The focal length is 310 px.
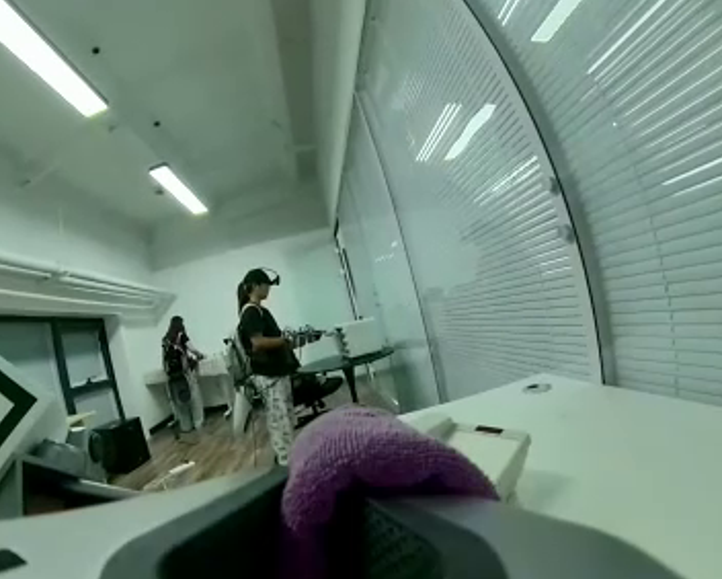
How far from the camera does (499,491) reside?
0.942 feet

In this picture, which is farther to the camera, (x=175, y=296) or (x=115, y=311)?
(x=175, y=296)

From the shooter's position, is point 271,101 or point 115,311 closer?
point 271,101

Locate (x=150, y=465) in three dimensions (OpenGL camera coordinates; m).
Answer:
(-2.081, -1.780, -2.391)

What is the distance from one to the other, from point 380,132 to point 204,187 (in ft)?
11.716

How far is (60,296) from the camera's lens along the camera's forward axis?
2231 millimetres

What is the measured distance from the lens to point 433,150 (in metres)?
1.150

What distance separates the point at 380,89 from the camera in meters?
1.469

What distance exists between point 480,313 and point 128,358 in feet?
14.251

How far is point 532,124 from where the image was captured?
633mm

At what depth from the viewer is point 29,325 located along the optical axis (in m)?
2.147

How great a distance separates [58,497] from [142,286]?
4.349 meters

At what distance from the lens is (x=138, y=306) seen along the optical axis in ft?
12.461

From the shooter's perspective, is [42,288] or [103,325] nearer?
[42,288]

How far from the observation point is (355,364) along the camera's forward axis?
215.0 cm

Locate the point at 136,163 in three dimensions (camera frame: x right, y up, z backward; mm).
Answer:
(-2568, 1553, -2941)

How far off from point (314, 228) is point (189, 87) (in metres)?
2.762
